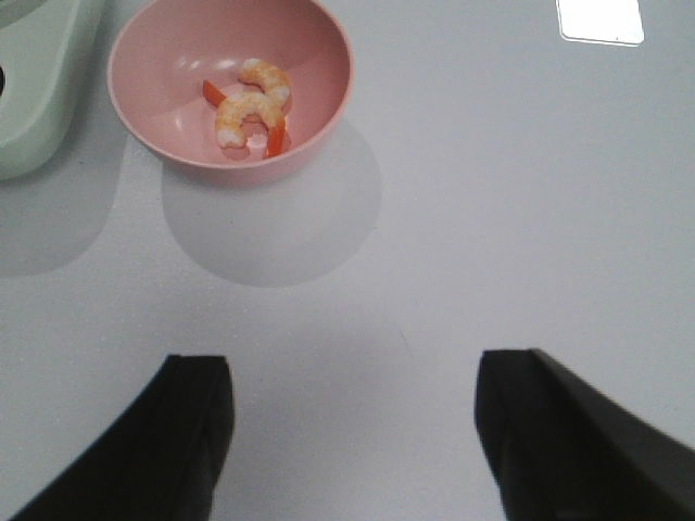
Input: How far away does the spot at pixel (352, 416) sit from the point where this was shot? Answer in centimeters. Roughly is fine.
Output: About 29 centimetres
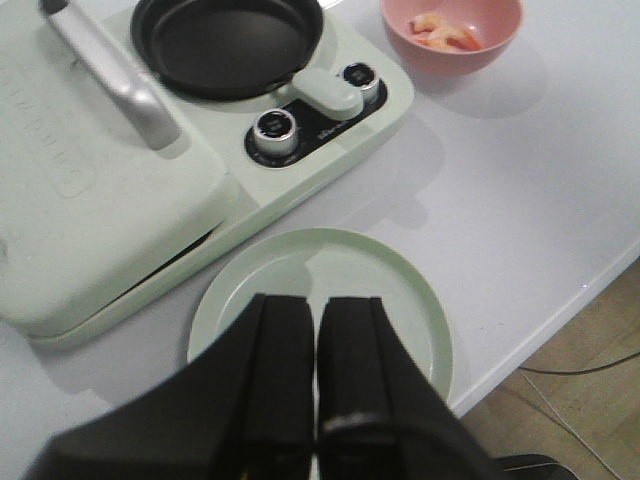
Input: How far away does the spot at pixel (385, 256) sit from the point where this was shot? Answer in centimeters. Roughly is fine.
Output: About 38 centimetres
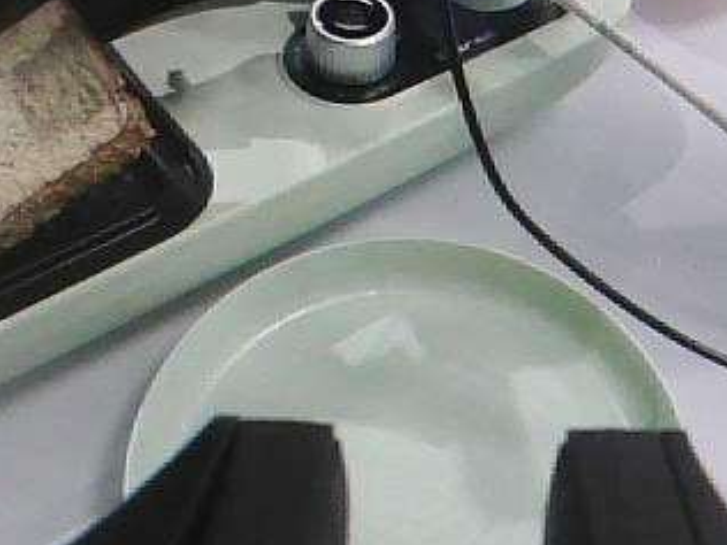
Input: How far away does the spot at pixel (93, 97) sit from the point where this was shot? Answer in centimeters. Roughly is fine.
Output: About 35 centimetres
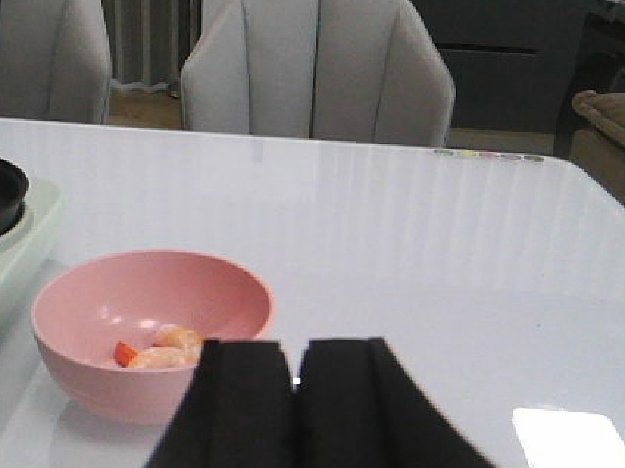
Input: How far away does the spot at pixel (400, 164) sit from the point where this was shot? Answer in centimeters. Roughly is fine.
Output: About 87 centimetres
